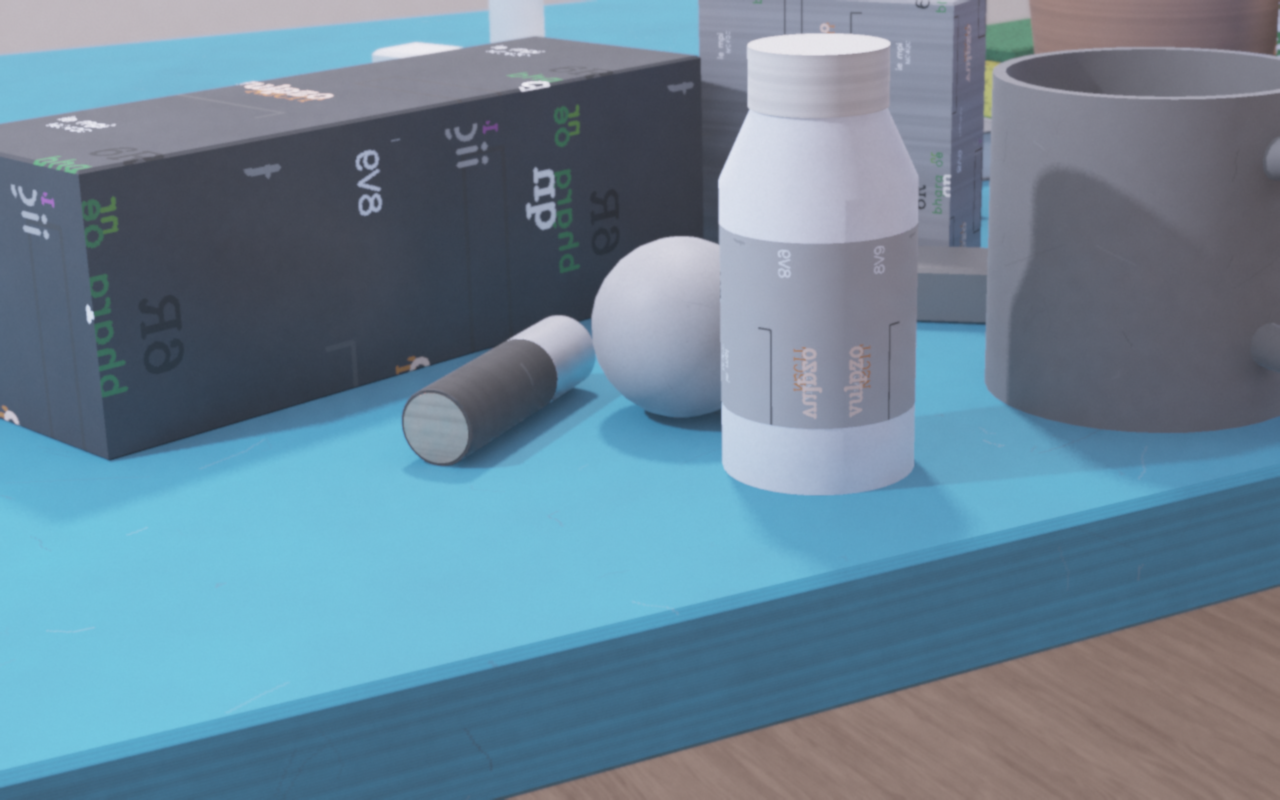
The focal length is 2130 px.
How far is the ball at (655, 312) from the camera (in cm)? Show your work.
True size ~ 4.0 cm
Endpoints: (655, 241), (657, 413)
Apparent size = sqrt((657 - 655)**2 + (413 - 241)**2) = 172 px
Distance = focal length * true size / apparent size = 2130 * 4.0 / 172 = 49.5 cm
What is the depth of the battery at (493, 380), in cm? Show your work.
True size ~ 1.8 cm
Endpoints: (478, 357), (519, 422)
Apparent size = sqrt((519 - 478)**2 + (422 - 357)**2) = 77 px
Distance = focal length * true size / apparent size = 2130 * 1.8 / 77 = 49.8 cm
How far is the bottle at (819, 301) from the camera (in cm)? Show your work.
True size ~ 9.8 cm
Endpoints: (819, 34), (819, 494)
Apparent size = 494 - 34 = 460 px
Distance = focal length * true size / apparent size = 2130 * 9.8 / 460 = 45.4 cm
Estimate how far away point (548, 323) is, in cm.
52.5
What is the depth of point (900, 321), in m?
0.45
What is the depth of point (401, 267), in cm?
54.1
